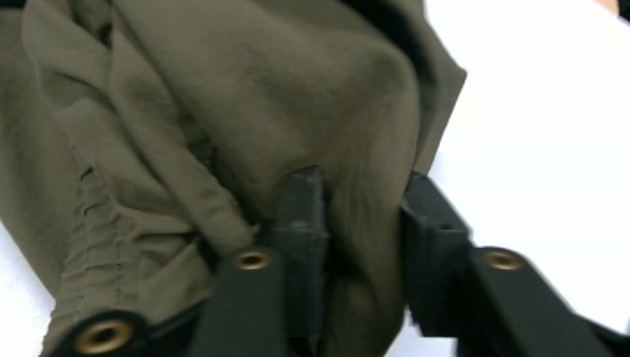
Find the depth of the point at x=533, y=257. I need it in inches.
7.8 in.

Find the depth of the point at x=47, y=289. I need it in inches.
5.1 in.

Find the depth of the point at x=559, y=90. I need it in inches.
10.4 in.

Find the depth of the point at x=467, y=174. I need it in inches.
8.2 in.

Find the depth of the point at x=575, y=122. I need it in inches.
10.0 in.

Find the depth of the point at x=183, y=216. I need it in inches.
4.1 in.

